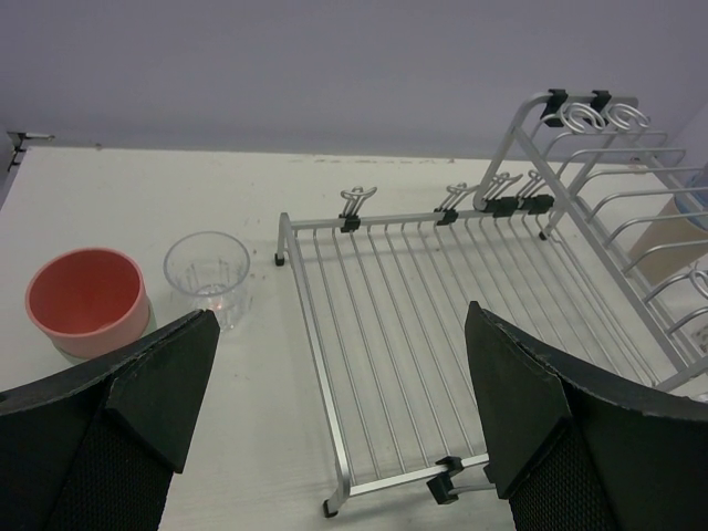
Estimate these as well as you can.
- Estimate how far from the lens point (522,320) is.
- 0.566 meters
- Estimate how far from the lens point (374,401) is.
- 0.463 meters
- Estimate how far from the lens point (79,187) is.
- 0.576 meters
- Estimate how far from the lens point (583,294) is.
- 0.611 meters
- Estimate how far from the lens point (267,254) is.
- 0.560 meters
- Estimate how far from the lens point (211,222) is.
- 0.577 meters
